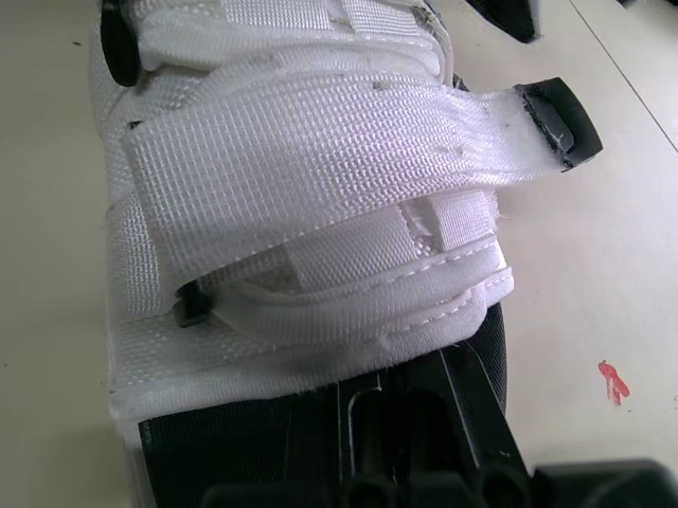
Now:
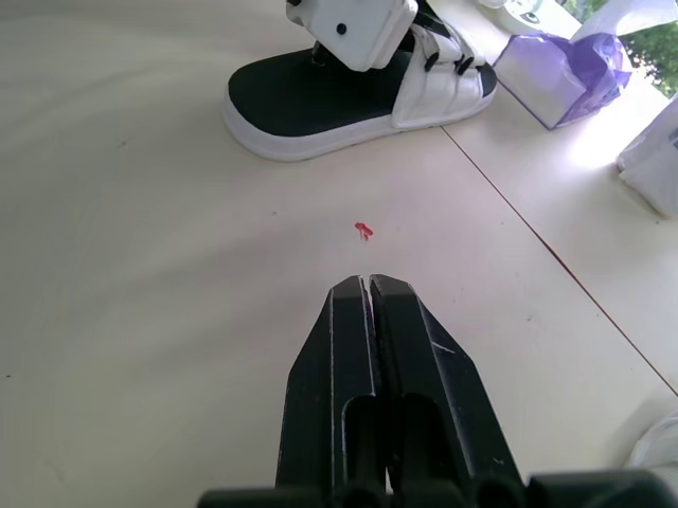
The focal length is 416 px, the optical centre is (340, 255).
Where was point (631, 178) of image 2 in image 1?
out of view
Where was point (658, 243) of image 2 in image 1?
out of view
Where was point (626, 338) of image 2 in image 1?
out of view
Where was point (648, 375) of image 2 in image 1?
out of view
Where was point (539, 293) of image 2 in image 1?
out of view
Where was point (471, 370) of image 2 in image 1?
on the gripper
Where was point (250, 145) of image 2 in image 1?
hidden
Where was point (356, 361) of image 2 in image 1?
on the gripper
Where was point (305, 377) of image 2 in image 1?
on the gripper
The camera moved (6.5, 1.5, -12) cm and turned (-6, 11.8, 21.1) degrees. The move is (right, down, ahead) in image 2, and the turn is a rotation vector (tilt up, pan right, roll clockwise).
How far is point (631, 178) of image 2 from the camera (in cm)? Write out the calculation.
Same point in image 1: out of view, so can't triangulate
Depth by eye ≈ 39.2 cm
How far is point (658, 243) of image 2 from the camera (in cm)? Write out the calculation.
Same point in image 1: out of view, so can't triangulate
Depth by eye ≈ 36.9 cm
